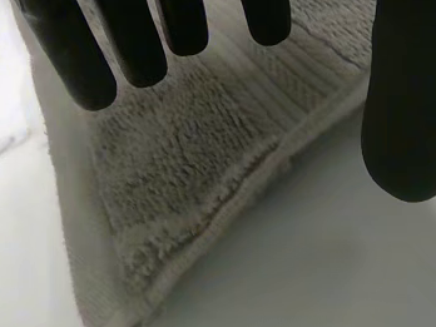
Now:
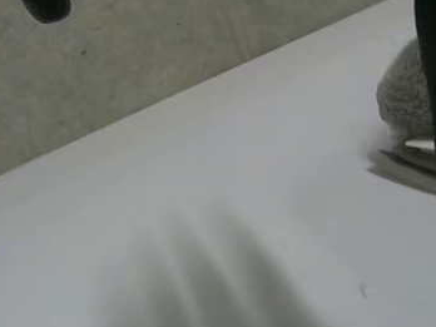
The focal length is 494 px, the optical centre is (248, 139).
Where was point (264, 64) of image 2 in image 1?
out of view
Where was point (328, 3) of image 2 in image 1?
out of view
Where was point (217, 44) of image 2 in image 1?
out of view
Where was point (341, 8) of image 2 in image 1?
out of view
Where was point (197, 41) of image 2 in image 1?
out of view
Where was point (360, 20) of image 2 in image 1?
out of view
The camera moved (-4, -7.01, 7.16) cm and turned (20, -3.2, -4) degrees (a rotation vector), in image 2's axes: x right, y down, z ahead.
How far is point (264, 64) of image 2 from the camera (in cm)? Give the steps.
Match in image 1: out of view, so can't triangulate
Estimated depth ≈ 67.5 cm
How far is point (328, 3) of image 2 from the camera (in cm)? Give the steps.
Match in image 1: out of view, so can't triangulate
Estimated depth ≈ 74.3 cm
